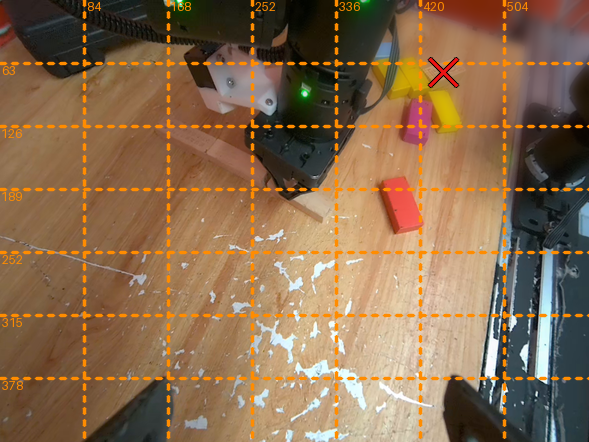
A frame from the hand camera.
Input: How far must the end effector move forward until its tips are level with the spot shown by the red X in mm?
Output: Looks like 389mm.
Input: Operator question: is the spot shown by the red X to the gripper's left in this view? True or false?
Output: False
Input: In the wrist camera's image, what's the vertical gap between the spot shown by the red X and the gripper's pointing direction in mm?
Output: Roughly 105mm up.
